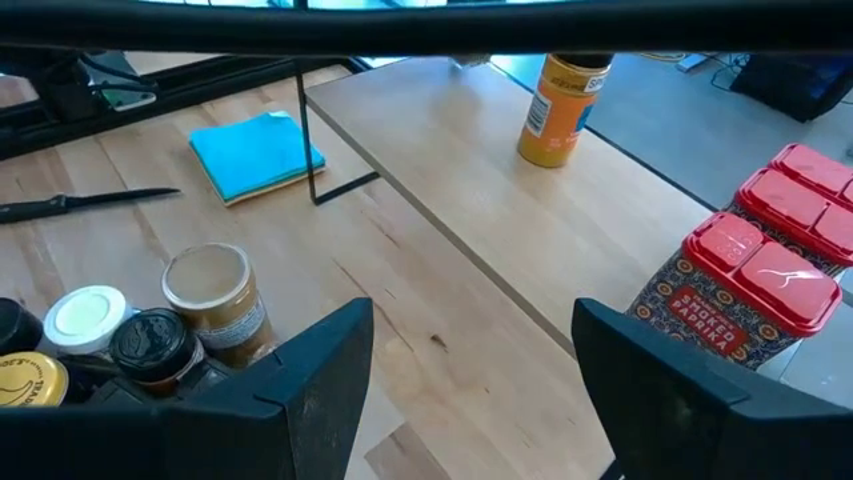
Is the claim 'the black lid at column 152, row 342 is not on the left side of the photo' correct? No
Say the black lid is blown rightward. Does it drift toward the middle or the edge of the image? The middle
